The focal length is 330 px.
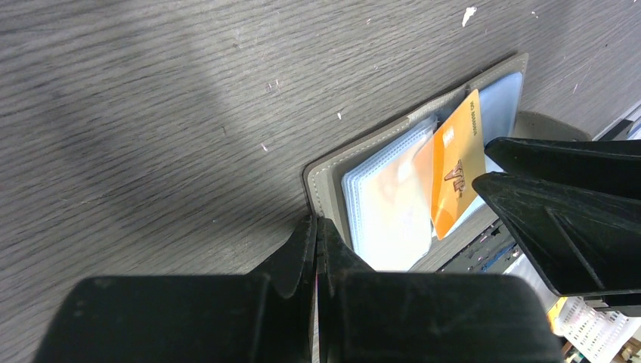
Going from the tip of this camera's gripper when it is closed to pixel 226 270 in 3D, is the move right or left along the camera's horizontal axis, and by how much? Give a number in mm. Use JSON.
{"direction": "left", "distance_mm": 36}

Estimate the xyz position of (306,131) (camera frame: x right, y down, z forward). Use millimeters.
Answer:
(-5, -20, 128)

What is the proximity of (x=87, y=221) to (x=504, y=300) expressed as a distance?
10.8 centimetres

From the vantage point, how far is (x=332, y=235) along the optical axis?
116 millimetres

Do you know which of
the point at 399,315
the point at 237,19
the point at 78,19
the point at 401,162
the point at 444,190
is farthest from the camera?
the point at 444,190

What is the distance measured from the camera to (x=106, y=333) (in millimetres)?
30

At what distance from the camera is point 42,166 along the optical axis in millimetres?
83

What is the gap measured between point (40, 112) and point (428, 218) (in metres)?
0.182

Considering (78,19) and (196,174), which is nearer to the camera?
(78,19)

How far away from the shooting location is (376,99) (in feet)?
0.467

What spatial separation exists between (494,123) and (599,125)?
0.260 metres

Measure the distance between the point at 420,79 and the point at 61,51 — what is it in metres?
0.134

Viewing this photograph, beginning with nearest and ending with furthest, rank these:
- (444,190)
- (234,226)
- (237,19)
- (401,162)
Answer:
(237,19) < (234,226) < (401,162) < (444,190)

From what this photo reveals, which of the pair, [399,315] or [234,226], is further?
[234,226]

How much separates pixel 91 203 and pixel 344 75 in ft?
0.312

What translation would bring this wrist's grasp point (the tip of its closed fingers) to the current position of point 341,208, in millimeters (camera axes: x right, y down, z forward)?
(13, -6, 5)

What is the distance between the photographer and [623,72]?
12.90 inches

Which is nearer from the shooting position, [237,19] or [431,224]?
[237,19]

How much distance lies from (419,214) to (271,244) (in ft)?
0.295

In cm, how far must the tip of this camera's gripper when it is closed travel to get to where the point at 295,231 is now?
2.9

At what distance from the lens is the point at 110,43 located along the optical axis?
81 millimetres

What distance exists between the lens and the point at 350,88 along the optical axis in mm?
131

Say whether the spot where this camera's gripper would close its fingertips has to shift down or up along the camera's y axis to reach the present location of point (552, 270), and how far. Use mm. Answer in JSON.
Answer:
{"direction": "down", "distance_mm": 31}

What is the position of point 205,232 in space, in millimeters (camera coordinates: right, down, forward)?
(-43, 19, 121)

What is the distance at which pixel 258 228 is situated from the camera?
0.136 metres

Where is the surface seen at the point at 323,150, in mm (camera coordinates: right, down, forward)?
(1, -13, 137)

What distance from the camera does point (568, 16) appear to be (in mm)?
210
